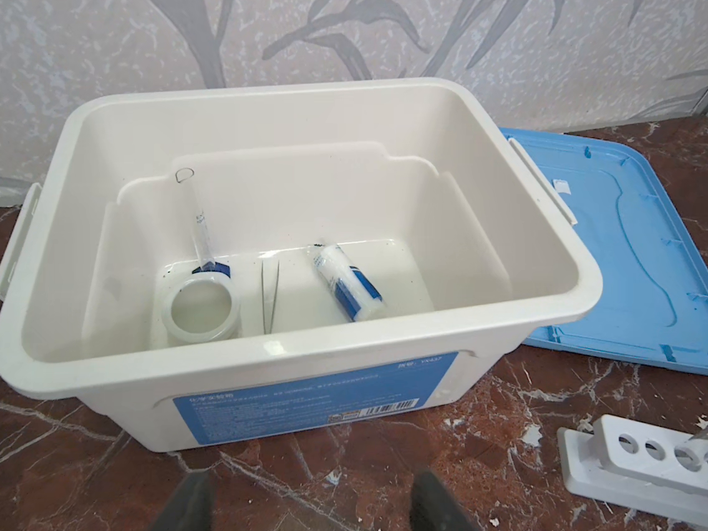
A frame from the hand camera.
- In the camera's view, should the gripper head left or right to get from the blue-based cylinder near <197, 221> to the blue-labelled bottle near <347, 281>?
- right
- Sweeping the blue-labelled bottle near <347, 281> farther from the blue-based cylinder near <197, 221>: fingers go on which side of the blue-labelled bottle near <347, 281>, left or right, in the camera view?
- left
